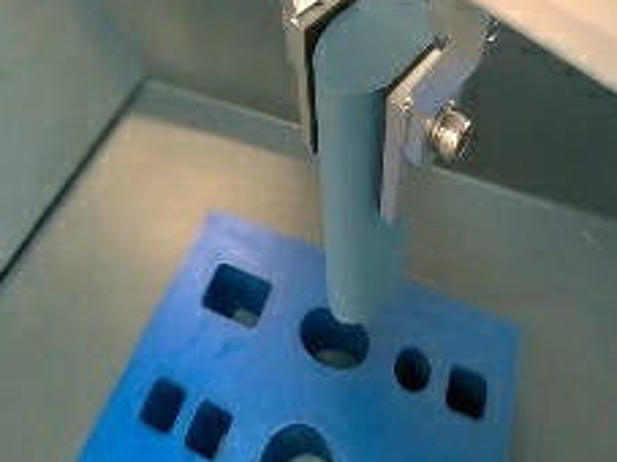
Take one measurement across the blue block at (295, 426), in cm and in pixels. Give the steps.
Physical size ≈ 23.3 cm
Opposite edges: (109, 403), (503, 452)
Size in pixels = sqrt((503 - 109)^2 + (452 - 403)^2) = 397 px
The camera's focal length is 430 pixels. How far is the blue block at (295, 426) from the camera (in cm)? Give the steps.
Distance = focal length * physical size / size in pixels = 430 * 23.3 / 397 = 25.2 cm
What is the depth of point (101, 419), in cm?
25.3
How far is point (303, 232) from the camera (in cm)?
36.9
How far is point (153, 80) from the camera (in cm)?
47.0
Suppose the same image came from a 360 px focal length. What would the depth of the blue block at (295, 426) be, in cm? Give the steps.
Distance = focal length * physical size / size in pixels = 360 * 23.3 / 397 = 21.1 cm
